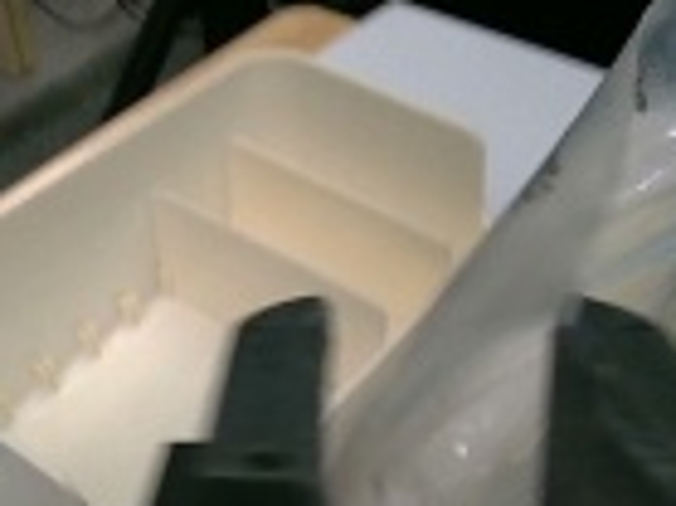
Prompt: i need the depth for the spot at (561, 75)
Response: 0.645 m

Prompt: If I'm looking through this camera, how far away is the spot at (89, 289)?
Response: 0.457 m

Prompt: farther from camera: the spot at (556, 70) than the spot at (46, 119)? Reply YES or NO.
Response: NO

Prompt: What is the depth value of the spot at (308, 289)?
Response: 0.428 m

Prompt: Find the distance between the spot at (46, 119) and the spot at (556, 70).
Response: 1.190 m

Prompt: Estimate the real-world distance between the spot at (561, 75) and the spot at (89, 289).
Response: 0.330 m

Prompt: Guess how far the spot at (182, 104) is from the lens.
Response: 0.465 m

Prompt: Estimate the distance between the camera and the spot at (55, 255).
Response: 0.435 m

